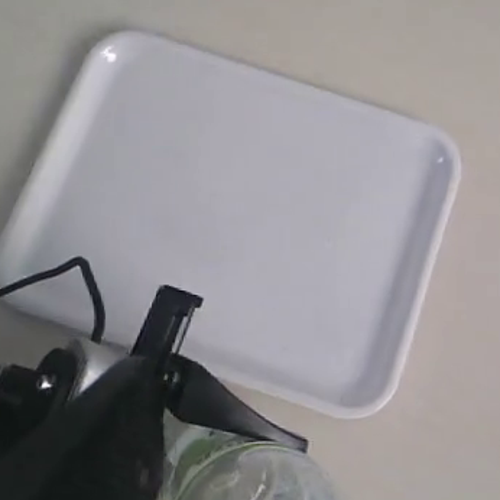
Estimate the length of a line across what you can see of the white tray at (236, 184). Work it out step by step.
True size ≈ 26.1 cm
Edge pixels: (40, 157), (426, 284)
Size in pixels = √((426 − 40)² + (284 − 157)²) = 406 px
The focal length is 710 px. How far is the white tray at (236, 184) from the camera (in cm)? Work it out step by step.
Depth = focal length × true size ÷ size in pixels = 710 × 26.1 ÷ 406 = 45.6 cm
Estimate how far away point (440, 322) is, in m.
0.45
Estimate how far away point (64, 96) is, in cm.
48.2
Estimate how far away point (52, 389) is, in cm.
23.9
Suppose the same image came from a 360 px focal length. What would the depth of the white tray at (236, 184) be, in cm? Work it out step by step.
Depth = focal length × true size ÷ size in pixels = 360 × 26.1 ÷ 406 = 23.1 cm
